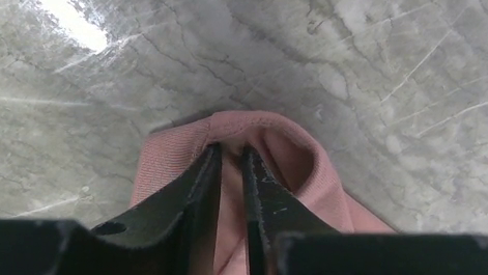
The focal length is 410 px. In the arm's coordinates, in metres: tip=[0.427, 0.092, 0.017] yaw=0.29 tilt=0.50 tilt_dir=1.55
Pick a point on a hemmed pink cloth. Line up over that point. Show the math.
Hemmed pink cloth: at (295, 158)
Spot straight below the gripper: (228, 145)
Offset right in the picture ≈ 0.026 m
Offset up in the picture ≈ -0.006 m
Picture right, in the arm's axes = (cos(yaw), sin(yaw)) = (cos(0.29), sin(0.29)) = (0.958, 0.286)
Picture up, in the arm's axes = (-sin(yaw), cos(yaw)) = (-0.286, 0.958)
Move = offset right × picture right + offset up × picture up = 0.026 × (0.958, 0.286) + (-0.006) × (-0.286, 0.958) = (0.027, 0.002) m
Target = tip + move = (0.427, 0.092) + (0.027, 0.002) = (0.454, 0.094) m
Distance to move = √(0.027² + 0.002²) = 0.027 m
Already lined up (within 0.02 m)? 0.027 ≥ 0.02, so no
